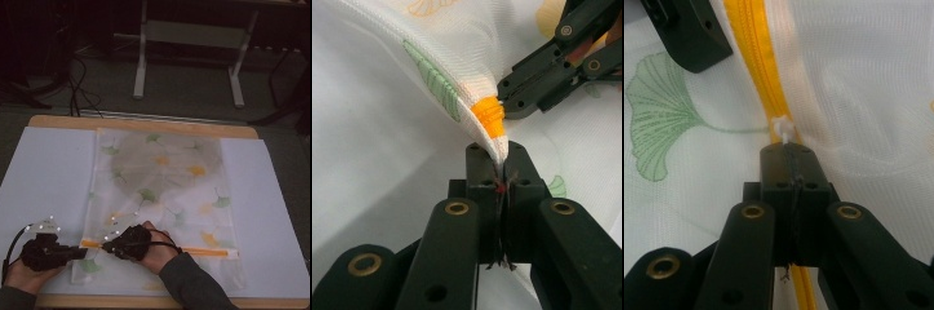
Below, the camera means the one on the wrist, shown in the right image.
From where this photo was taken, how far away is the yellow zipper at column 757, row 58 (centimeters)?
around 11.8 cm
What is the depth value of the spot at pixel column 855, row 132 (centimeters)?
around 13.1 cm
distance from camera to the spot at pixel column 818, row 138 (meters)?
around 0.133 m
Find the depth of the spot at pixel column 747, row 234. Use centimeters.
around 6.5 cm
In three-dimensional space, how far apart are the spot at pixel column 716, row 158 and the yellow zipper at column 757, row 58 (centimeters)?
around 4.6 cm
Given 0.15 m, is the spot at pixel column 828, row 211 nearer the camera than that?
yes
